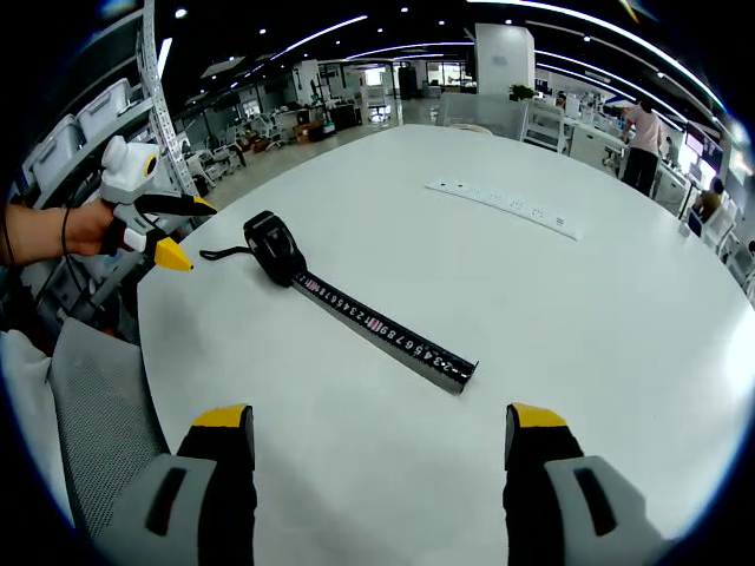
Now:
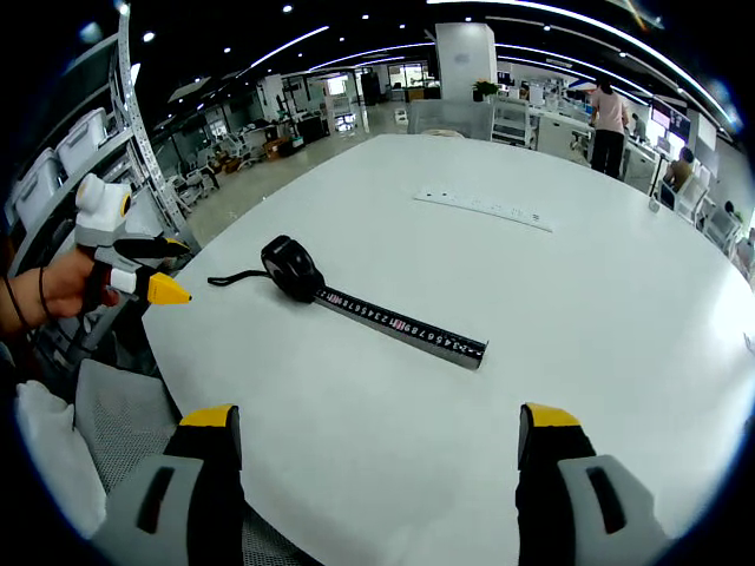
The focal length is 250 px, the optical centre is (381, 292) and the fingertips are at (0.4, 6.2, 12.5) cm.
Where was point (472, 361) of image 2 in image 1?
[454, 384]
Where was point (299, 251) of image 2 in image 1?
[278, 228]
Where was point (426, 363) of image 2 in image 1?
[402, 375]
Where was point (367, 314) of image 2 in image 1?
[342, 307]
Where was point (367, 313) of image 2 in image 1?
[343, 306]
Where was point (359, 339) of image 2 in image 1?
[329, 334]
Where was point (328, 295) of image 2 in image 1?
[307, 281]
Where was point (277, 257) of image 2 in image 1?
[256, 233]
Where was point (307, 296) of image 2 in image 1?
[285, 279]
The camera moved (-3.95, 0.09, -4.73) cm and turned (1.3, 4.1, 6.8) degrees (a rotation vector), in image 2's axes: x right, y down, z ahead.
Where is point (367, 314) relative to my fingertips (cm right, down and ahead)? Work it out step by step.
In image 1: (342, 307)
Lens distortion: small
Corrected for the turn = (342, 307) rotated by (-1.3, -4.1, -6.8) degrees = (326, 319)
Shift in x = 326 − 367 = -41 px
Pixels from centre = 326 − 381 = -55 px
Depth = (focal length × move right − pixels from centre × move ahead) / shift = (250 × (-3.95) − (-55) × (-4.73)) / (-41) = (-987.5 − 260.15) / (-41) = -1247.65 / (-41) = 30.4 cm
Right of the camera = (x − centre x) × depth / focal length = (367 − 381) × 30.4 / 250 = -1.7 cm
Down from the camera = (y − centre y) × depth / focal length = (314 − 292) × 30.4 / 250 = 2.7 cm
Offset = (right, down, depth) − fingertips = (-1.7, 2.7, 30.4) − (0.4, 6.2, 12.5) = (-2.1, -3.5, 17.9) cm
Between the fingers? no
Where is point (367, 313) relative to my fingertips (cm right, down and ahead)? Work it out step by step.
In image 1: (343, 306)
Lens distortion: small
Corrected for the turn = (343, 306) rotated by (-1.3, -4.1, -6.8) degrees = (327, 317)
Shift in x = 327 − 367 = -40 px
Pixels from centre = 327 − 381 = -54 px
Depth = (focal length × move right − pixels from centre × move ahead) / shift = (250 × (-3.95) − (-54) × (-4.73)) / (-40) = (-987.5 − 255.42) / (-40) = -1242.92 / (-40) = 31.1 cm
Right of the camera = (x − centre x) × depth / focal length = (367 − 381) × 31.1 / 250 = -1.7 cm
Down from the camera = (y − centre y) × depth / focal length = (313 − 292) × 31.1 / 250 = 2.6 cm
Offset = (right, down, depth) − fingertips = (-1.7, 2.6, 31.1) − (0.4, 6.2, 12.5) = (-2.1, -3.6, 18.6) cm
Between the fingers? no
